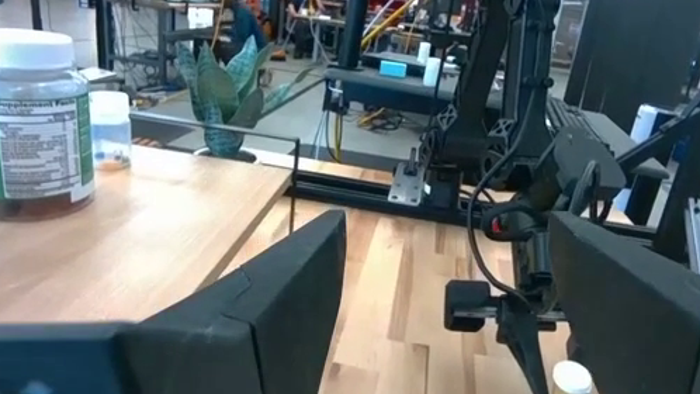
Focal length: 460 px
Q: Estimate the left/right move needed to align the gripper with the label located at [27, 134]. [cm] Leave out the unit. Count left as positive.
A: +24.3
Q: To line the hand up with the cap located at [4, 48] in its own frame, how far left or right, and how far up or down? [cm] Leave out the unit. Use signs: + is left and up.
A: (+24.4, +2.2)
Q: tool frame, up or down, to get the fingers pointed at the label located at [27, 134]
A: down
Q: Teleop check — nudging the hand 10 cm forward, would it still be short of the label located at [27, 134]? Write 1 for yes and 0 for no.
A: 1
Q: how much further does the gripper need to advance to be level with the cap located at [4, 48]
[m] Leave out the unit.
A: 0.168
